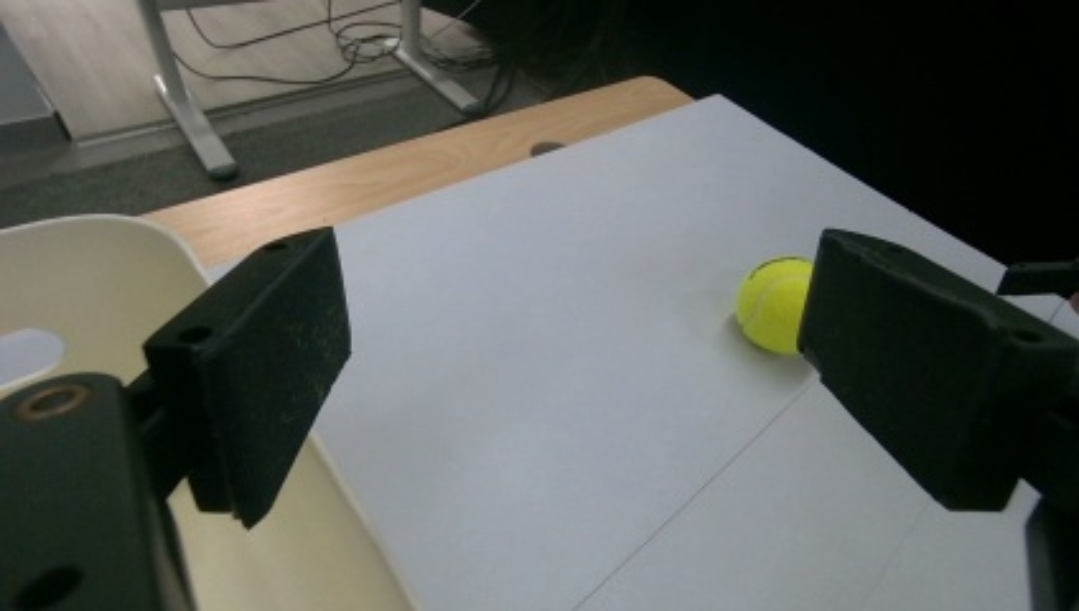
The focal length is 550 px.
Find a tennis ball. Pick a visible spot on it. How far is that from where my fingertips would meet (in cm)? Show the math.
Where the fingertips would meet: pixel (563, 281), depth ~ 10.8 cm
Tennis ball: pixel (774, 288), depth ~ 35.6 cm
Ahead = object depth - fingertip depth = 35.6 - 10.8 = 24.8 cm
Right of the fingertips ~ 14.8 cm
Down from the fingertips ~ -0.6 cm
Straight-line distance = sqrt(ahead**2 + right**2 + down**2) = sqrt(24.8**2 + 14.8**2 + (-0.6)**2) = 28.9 cm
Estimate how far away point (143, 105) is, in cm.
162.3
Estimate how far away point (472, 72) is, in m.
2.094
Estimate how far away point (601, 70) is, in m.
1.637
